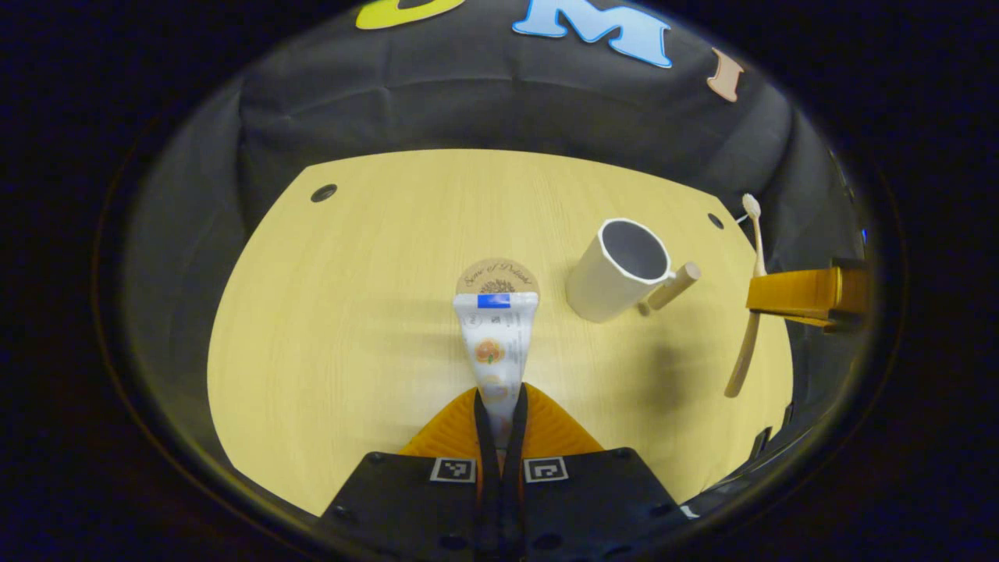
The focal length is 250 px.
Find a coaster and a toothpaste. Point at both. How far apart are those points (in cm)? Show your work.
Coaster: at (497, 278), depth: about 31.4 cm
Toothpaste: at (497, 336), depth: about 13.5 cm
Difference in the image plane: about 4.1 cm
Depth difference = 31.4 - 13.5 = 17.9 cm
Distance = sqrt(difference in the image plane^2 + depth difference^2) = sqrt(4.1^2 + 17.9^2) = 18.4 cm
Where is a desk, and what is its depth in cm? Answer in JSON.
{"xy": [351, 312], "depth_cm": 27.0}
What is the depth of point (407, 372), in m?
0.239
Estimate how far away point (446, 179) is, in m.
0.442
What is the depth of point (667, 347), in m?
0.275
